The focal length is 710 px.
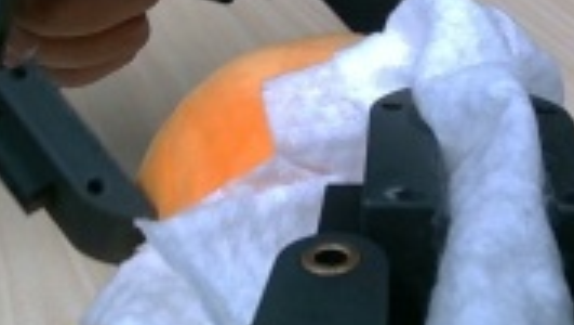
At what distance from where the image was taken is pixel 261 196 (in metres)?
0.109

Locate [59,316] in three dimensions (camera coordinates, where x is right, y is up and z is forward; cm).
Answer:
(-7.4, -5.0, 25.4)

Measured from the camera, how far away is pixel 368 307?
63 millimetres

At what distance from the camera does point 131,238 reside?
13.2 cm

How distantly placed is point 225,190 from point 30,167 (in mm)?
46

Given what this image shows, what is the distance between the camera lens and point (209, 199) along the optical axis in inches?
4.51

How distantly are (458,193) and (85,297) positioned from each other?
0.656 feet

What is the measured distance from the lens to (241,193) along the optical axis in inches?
4.37

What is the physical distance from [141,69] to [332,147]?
0.247 metres

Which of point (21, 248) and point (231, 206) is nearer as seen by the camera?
point (231, 206)

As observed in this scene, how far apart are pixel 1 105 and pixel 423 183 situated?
94mm

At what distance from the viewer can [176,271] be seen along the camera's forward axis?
0.111 m

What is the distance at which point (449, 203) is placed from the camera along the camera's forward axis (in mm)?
82

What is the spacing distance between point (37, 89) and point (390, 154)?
0.281 feet

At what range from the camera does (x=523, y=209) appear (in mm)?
76

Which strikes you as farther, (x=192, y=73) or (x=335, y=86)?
(x=192, y=73)

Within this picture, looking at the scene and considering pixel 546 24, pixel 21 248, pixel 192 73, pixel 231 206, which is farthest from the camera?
pixel 192 73

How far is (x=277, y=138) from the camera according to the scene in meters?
0.114

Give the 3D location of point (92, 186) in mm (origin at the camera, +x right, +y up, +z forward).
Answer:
(-35, -4, 136)

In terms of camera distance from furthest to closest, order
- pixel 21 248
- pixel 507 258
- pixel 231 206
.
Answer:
pixel 21 248
pixel 231 206
pixel 507 258

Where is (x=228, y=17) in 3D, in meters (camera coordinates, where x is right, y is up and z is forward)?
(-0.029, 0.074, 0.361)

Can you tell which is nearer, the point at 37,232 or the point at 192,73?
the point at 37,232

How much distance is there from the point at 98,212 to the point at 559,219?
0.084 m
